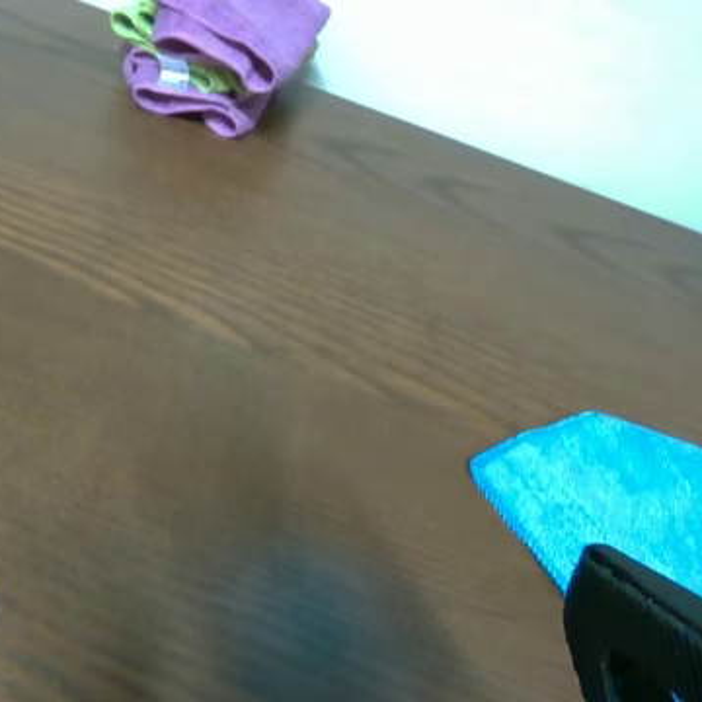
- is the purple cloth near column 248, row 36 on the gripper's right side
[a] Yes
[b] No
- [b] No
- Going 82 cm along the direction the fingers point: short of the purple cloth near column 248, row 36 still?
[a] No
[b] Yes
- [a] No
